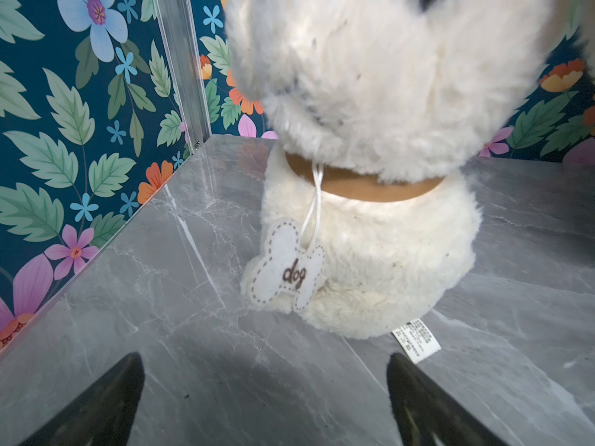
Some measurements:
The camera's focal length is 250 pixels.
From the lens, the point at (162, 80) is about 36.0 centimeters away.
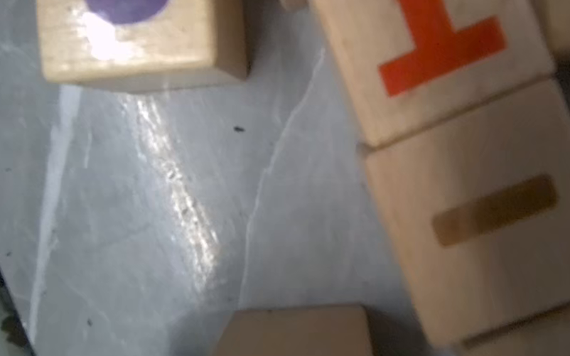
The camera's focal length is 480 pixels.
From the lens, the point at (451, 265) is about 7.3 centimeters away.
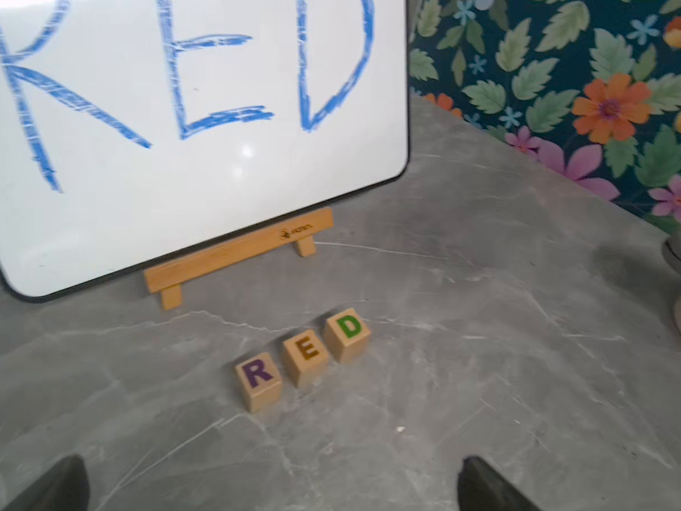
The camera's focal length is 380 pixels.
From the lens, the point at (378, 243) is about 45.9 centimeters away.
